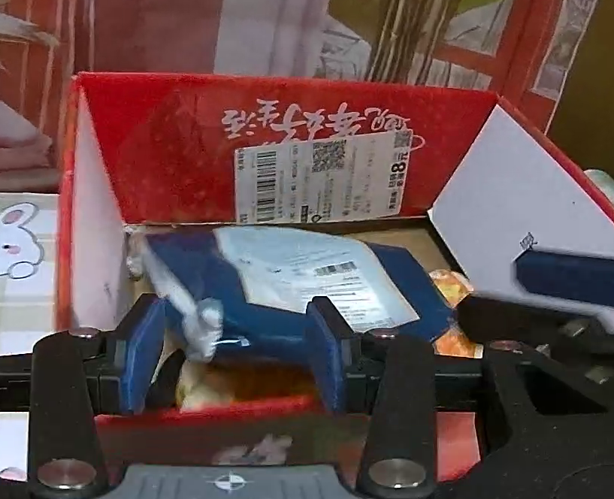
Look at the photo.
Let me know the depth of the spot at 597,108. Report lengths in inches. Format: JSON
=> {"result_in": 25.9}
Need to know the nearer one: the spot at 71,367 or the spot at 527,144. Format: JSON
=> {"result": "spot at 71,367"}
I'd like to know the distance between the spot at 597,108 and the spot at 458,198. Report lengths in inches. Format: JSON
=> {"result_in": 14.4}
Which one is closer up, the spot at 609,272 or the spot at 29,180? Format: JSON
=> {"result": "spot at 609,272"}
